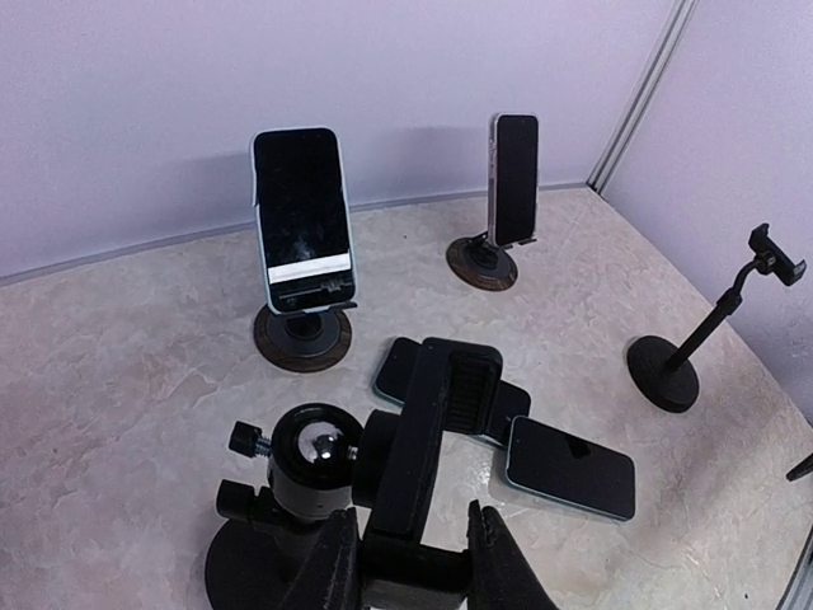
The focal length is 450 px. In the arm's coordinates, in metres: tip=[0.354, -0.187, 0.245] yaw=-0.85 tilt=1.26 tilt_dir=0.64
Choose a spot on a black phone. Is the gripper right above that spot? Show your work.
Black phone: at (554, 464)
Spot straight below the gripper: (413, 528)
Offset right in the picture: about 0.186 m
Offset up in the picture: about 0.133 m
Picture right, in the arm's axes = (cos(yaw), sin(yaw)) = (cos(-0.85), sin(-0.85)) = (0.660, -0.751)
Picture up, in the arm's axes = (-sin(yaw), cos(yaw)) = (0.751, 0.660)
Move = offset right * picture right + offset up * picture up = 0.186 * (0.660, -0.751) + 0.133 * (0.751, 0.660) = (0.223, -0.052) m
Goal = tip + move = (0.354, -0.187) + (0.223, -0.052) = (0.577, -0.239) m
Length of the move = sqrt(0.223^2 + (-0.052)^2) = 0.229 m
Lined up (within 0.02 m)? 0.229 >= 0.02, so no
